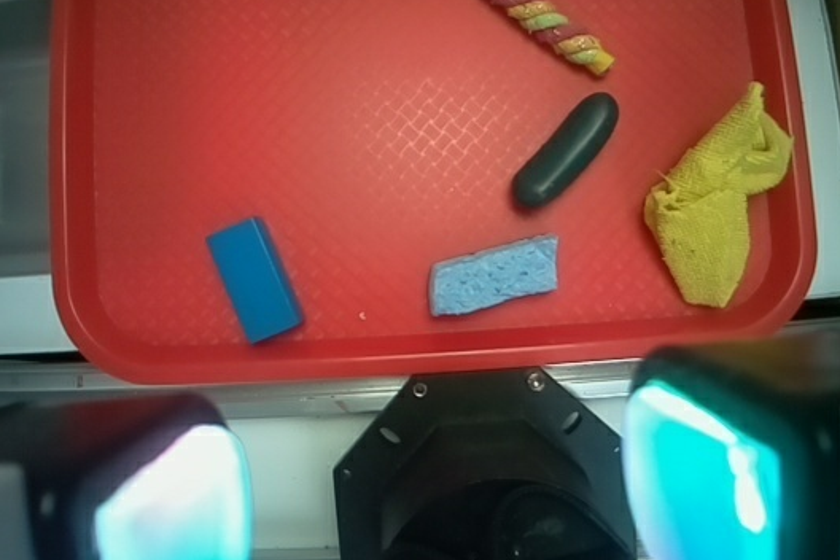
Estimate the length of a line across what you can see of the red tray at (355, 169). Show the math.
Actual size: about 39.7 cm
Opposite edges: (51, 117), (802, 117)
Size in the image = 802 - 51 = 751 px
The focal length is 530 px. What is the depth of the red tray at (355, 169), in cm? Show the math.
Distance = focal length * actual size / size in the image = 530 * 39.7 / 751 = 28.0 cm
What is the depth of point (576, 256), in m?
0.28
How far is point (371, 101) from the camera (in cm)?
27.5
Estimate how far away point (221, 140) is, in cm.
27.1
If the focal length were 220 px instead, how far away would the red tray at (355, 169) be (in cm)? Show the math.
Distance = focal length * actual size / size in the image = 220 * 39.7 / 751 = 11.6 cm
